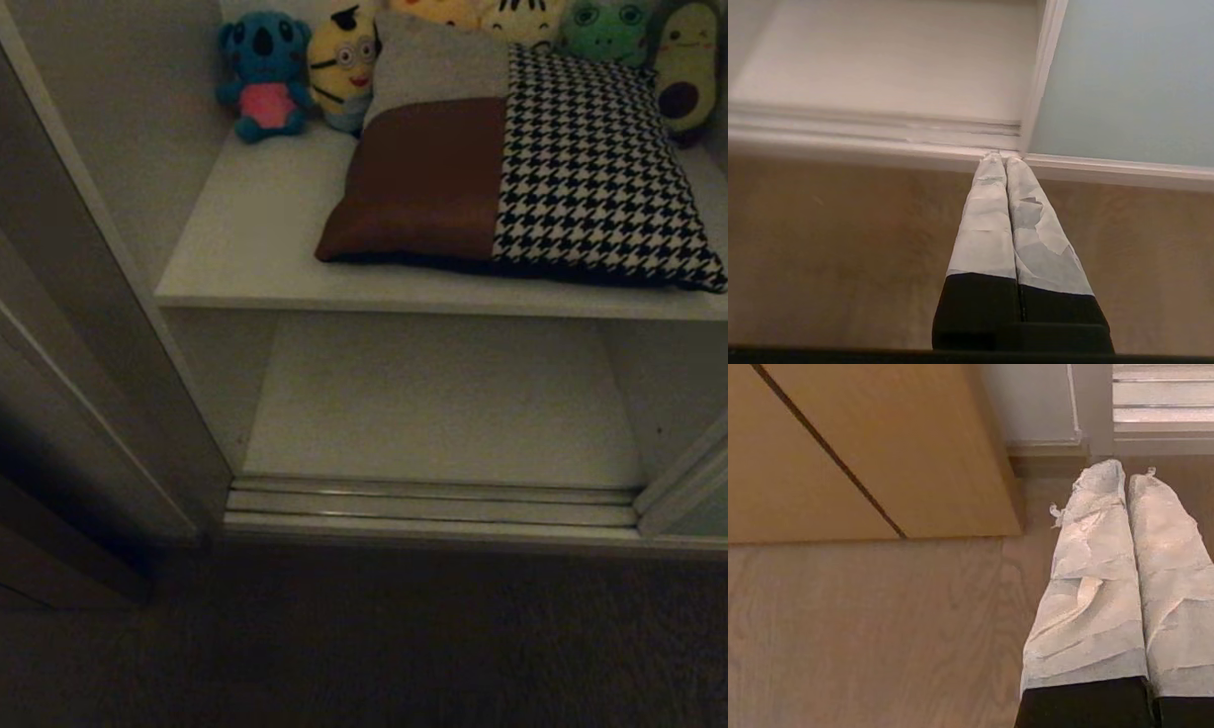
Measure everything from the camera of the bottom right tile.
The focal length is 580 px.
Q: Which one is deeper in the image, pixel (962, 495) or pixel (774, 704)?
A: Pixel (774, 704)
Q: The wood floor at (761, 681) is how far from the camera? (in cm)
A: ~80.5 centimetres
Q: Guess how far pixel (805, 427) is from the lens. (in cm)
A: ~56.5 centimetres
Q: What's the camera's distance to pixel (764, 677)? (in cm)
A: ~80.6 centimetres
